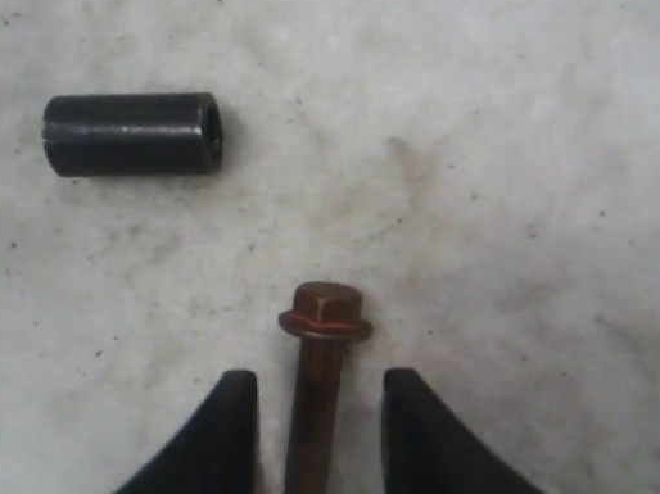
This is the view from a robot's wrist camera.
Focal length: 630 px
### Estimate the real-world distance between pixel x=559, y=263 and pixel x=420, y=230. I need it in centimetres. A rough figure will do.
3 centimetres

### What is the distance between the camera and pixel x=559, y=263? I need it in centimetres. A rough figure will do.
14 centimetres

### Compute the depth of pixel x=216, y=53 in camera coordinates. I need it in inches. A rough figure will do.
6 inches

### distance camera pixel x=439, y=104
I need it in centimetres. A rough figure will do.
14 centimetres

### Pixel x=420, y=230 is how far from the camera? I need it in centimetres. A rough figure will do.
14 centimetres

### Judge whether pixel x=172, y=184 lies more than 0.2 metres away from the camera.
no

